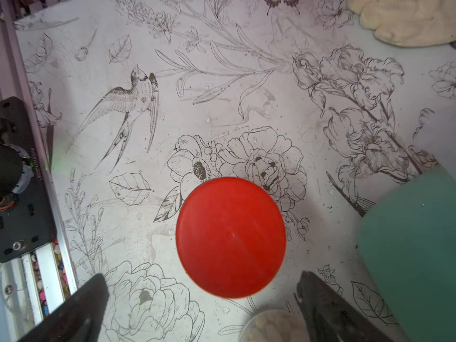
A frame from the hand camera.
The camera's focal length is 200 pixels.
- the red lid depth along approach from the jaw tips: 1.1 inches
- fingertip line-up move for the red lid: 0.6 inches right; 0.5 inches up
